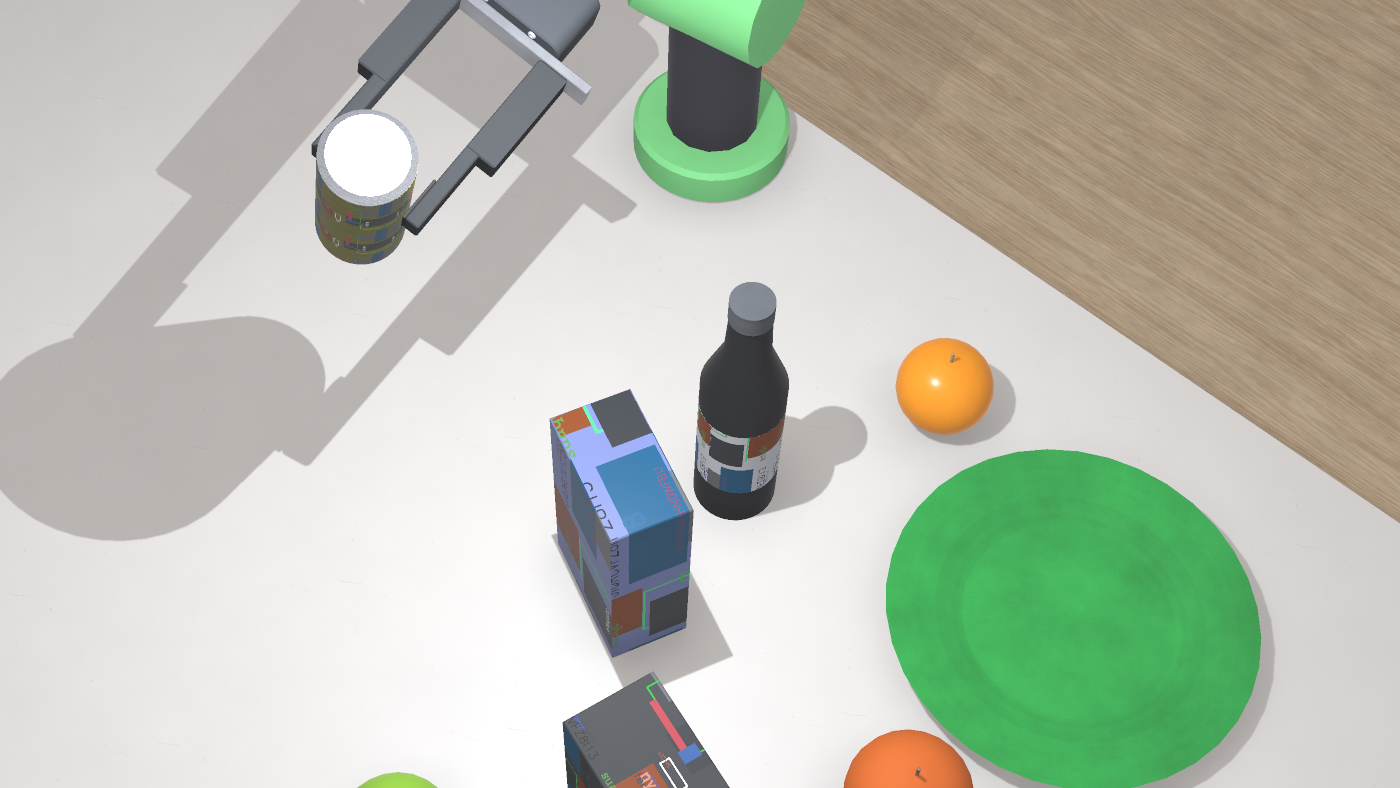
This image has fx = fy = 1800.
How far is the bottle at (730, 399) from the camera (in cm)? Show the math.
Actual span ≈ 5.8 cm
Edge pixels: (699, 397), (786, 404)
Span in the image = √((786 - 699)² + (404 - 397)²) = 87 px
Distance = focal length × actual span / span in the image = 1800 × 5.8 / 87 = 120.0 cm
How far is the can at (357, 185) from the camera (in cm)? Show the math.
Actual span ≈ 5.0 cm
Edge pixels: (316, 179), (411, 194)
Span in the image = √((411 - 316)² + (194 - 179)²) = 96 px
Distance = focal length × actual span / span in the image = 1800 × 5.0 / 96 = 93.8 cm
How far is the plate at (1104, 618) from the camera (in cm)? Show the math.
Actual span ≈ 26.0 cm
Edge pixels: (887, 618), (1258, 618)
Span in the image = 1258 - 887 = 371 px
Distance = focal length × actual span / span in the image = 1800 × 26.0 / 371 = 126.1 cm
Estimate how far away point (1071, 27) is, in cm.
258.9
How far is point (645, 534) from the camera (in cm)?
110.8
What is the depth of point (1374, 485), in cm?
219.1
